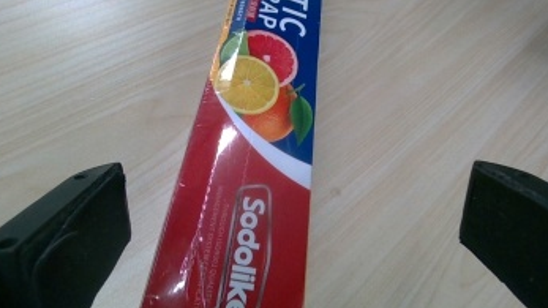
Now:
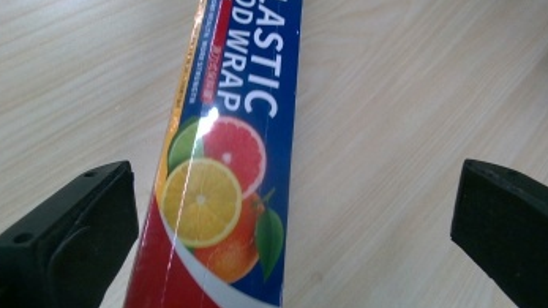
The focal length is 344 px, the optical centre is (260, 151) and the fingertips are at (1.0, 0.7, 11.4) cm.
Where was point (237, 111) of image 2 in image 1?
[274, 29]
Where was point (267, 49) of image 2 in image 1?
out of view
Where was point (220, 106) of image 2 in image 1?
[261, 24]
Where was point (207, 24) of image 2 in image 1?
out of view
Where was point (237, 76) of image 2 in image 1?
[274, 6]
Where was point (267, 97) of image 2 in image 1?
[297, 23]
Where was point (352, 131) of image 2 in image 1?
[365, 84]
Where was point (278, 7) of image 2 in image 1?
out of view
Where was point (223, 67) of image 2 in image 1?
out of view
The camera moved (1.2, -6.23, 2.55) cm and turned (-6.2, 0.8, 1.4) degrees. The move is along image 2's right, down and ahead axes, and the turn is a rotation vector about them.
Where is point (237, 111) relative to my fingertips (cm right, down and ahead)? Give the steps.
Same point in image 1: (274, 29)
Lens distortion: small
Corrected for the turn = (274, 29) rotated by (6.2, -0.8, -1.4) degrees = (266, -15)
Shift in y = -15 - 111 = -126 px
Pixels from centre = -15 - 151 = -166 px
Depth = (focal length * move down - pixels from centre * move ahead) / shift = (344 * (-6.23) - (-166) * 2.55) / (-126) = (-2143.12 - (-423.3)) / (-126) = -1719.82 / (-126) = 13.6 cm
Right of the camera = (x - centre x) * depth / focal length = (237 - 260) * 13.6 / 344 = -0.9 cm
Down from the camera = (y - centre y) * depth / focal length = (111 - 151) * 13.6 / 344 = -1.6 cm
From the fingertips = (right, down, depth) - fingertips = (-0.9, -1.6, 13.6) - (1.0, 0.7, 11.4) = (-1.9, -2.3, 2.2) cm
Would the fingertips close on that exact spot? no
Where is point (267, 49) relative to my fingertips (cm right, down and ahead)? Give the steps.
Same point in image 1: out of view, so can't triangulate
Depth ~ 15.1 cm
Right of the camera = (x - centre x) * depth / focal length = (267 - 260) * 15.1 / 344 = 0.3 cm
Down from the camera = (y - centre y) * depth / focal length = (49 - 151) * 15.1 / 344 = -4.5 cm
From the fingertips = (right, down, depth) - fingertips = (0.3, -4.5, 15.1) - (1.0, 0.7, 11.4) = (-0.7, -5.2, 3.7) cm
Would the fingertips close on that exact spot? no
